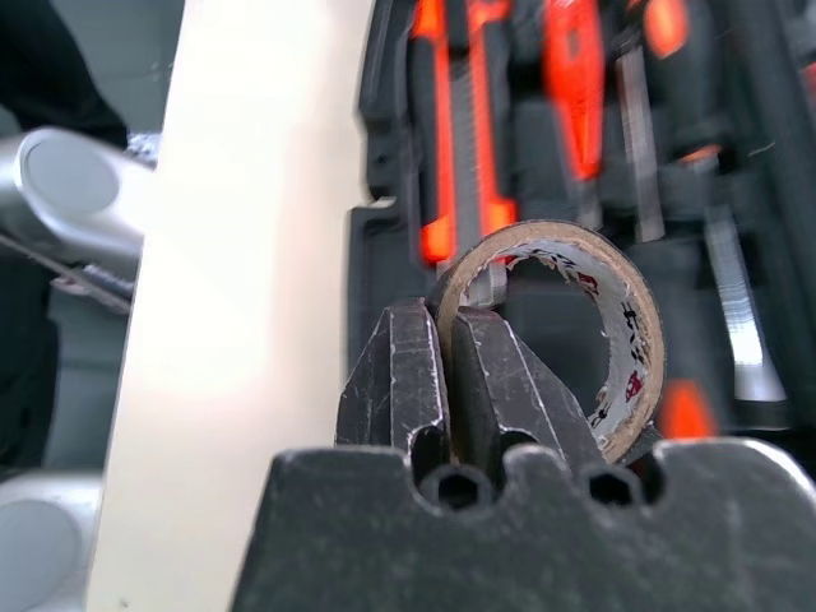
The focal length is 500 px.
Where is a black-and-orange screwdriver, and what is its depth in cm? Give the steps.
Location: (460, 37)
Edges: (417, 134), (507, 131)
Size in the image = √((507 - 417)² + (134 - 131)²) = 90 px
Actual size ≈ 3.1 cm
Depth = focal length × actual size / size in the image = 500 × 3.1 / 90 = 17.2 cm
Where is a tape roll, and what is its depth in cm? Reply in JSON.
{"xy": [582, 255], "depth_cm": 10.2}
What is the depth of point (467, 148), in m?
0.167
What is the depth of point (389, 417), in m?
0.062
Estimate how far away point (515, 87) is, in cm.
18.5
